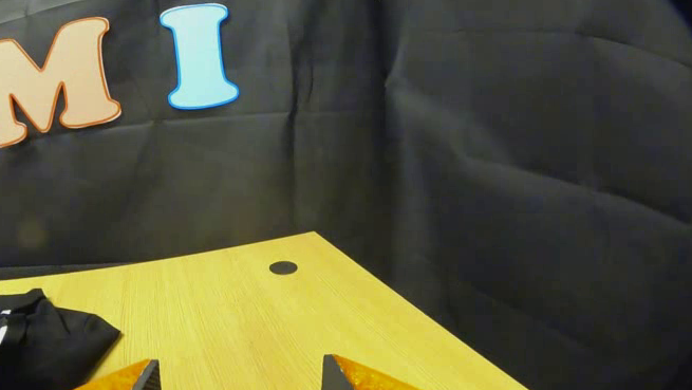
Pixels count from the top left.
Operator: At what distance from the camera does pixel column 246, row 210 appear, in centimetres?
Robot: 80.7 cm
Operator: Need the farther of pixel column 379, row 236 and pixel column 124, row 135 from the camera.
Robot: pixel column 379, row 236
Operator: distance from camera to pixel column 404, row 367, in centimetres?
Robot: 37.1 cm
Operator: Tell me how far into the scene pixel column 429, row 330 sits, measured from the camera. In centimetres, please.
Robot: 45.0 cm
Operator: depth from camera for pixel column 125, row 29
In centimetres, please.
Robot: 60.2 cm
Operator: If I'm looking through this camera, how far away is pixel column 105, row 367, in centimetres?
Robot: 30.4 cm
